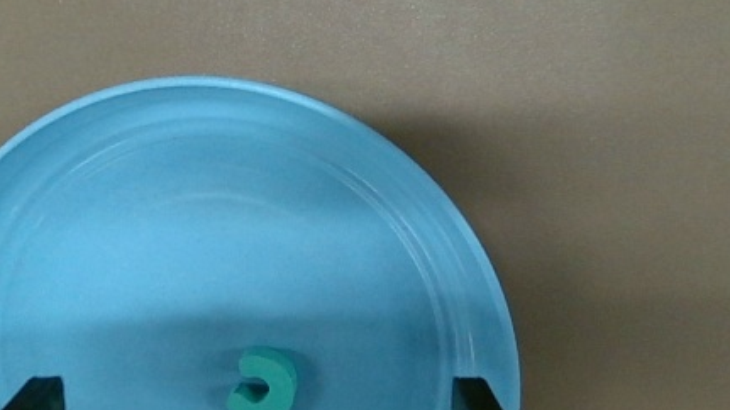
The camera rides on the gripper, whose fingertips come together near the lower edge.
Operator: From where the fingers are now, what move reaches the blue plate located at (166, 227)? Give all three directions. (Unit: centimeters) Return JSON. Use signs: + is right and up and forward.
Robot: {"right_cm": -3.6, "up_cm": 2.7, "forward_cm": 6.5}
